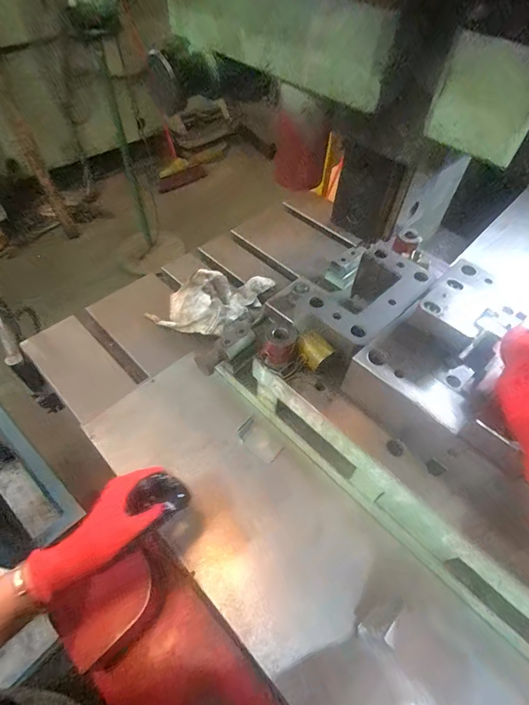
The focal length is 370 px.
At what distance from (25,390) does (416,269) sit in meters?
1.677

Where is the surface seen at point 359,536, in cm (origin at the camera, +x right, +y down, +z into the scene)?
(12.8, 24.9, 48.9)

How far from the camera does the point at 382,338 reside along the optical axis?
0.439 metres

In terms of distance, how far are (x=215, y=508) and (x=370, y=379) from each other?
0.277m

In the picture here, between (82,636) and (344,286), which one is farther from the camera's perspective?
(344,286)

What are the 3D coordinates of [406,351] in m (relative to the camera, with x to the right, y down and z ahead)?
(0.165, 0.000, 0.428)

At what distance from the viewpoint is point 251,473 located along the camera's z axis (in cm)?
53.5

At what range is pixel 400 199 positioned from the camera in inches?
14.50

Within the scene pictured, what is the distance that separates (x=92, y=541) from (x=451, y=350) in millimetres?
431

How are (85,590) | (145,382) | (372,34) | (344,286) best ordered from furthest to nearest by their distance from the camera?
(344,286) → (145,382) → (85,590) → (372,34)

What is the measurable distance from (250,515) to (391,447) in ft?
0.717

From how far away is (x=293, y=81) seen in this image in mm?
228

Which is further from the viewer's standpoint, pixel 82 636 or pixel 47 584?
pixel 82 636

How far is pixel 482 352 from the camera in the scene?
411 millimetres

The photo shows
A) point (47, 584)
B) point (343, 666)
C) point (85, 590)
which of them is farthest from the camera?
point (85, 590)

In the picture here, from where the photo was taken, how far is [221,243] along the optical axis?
0.828 meters

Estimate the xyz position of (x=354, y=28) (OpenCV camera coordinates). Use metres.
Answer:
(0.046, -0.167, 0.193)

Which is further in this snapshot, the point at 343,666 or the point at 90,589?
the point at 90,589

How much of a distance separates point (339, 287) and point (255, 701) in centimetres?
65.2

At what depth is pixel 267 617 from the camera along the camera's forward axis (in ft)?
1.407

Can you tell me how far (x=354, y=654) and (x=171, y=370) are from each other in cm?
45.4

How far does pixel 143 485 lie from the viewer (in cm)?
38.5

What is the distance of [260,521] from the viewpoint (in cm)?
50.3
